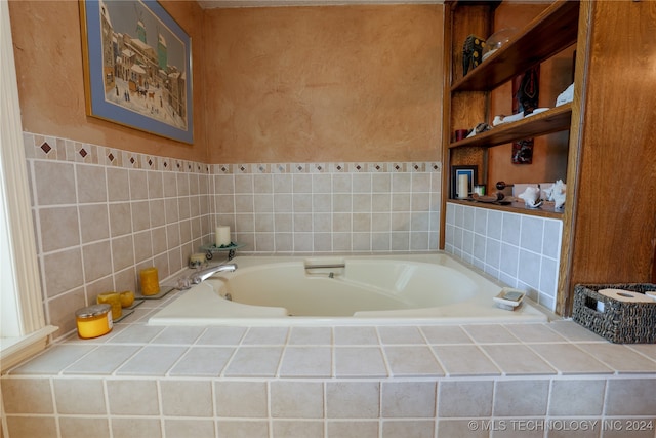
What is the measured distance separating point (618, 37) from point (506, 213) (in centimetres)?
62

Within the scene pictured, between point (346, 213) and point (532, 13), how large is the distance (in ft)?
5.53

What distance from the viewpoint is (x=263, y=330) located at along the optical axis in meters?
0.85

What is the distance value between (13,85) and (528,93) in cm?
226

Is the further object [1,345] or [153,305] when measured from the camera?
[153,305]

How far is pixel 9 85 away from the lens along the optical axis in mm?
684

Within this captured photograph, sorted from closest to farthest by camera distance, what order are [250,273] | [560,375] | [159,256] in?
1. [560,375]
2. [159,256]
3. [250,273]

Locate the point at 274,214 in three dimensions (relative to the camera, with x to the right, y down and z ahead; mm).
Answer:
(-350, -27, 1817)

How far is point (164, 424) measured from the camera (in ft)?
2.15

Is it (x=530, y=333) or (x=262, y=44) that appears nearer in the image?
(x=530, y=333)

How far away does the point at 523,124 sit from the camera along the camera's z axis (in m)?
1.05

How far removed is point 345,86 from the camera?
1.74 metres

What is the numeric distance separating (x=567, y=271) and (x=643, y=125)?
0.48 metres

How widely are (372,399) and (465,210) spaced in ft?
3.94

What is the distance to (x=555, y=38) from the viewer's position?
3.56 feet

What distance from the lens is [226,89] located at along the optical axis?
1767 mm

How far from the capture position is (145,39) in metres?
1.19

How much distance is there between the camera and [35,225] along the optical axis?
2.45 feet

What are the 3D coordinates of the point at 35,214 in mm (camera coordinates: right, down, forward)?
(-781, -11, 746)

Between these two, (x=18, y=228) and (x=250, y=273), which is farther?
(x=250, y=273)

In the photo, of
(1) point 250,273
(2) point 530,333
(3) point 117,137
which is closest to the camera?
(2) point 530,333

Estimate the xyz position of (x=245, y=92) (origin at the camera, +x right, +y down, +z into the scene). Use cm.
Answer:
(-52, -79, 176)

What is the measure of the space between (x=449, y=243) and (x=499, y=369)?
118 centimetres
